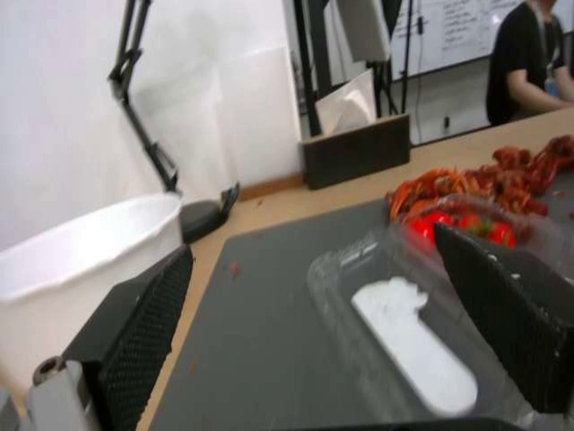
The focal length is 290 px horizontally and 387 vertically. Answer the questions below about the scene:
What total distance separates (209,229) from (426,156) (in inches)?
18.56

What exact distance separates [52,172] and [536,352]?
88.5cm

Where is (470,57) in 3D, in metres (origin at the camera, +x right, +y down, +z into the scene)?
(1.480, -0.971, 2.304)

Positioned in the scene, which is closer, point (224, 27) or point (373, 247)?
point (373, 247)

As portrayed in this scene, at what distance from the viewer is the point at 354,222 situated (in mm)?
433

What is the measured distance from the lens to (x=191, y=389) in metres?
0.24

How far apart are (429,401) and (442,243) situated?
0.349ft

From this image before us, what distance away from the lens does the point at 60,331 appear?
0.815 feet

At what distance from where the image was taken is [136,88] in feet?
2.19

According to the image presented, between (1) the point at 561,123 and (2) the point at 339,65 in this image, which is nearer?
(1) the point at 561,123

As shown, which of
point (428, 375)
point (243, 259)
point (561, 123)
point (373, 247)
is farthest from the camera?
point (561, 123)

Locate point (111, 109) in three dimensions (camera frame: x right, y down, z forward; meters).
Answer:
(-0.404, -0.188, 0.666)

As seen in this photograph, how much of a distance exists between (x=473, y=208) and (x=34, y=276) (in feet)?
1.73

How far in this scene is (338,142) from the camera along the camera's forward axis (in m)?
0.59

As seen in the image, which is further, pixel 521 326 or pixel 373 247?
pixel 373 247

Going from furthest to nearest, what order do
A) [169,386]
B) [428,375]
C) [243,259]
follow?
[243,259] > [169,386] > [428,375]

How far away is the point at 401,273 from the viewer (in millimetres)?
285

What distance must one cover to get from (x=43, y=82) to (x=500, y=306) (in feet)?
2.84

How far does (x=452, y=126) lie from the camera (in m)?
2.61

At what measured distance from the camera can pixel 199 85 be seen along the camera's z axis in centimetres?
66.7

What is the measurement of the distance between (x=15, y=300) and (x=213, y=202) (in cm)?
39.6

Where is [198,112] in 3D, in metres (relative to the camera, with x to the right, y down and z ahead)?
(-0.205, -0.187, 0.682)

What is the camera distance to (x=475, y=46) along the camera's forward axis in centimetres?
228.5
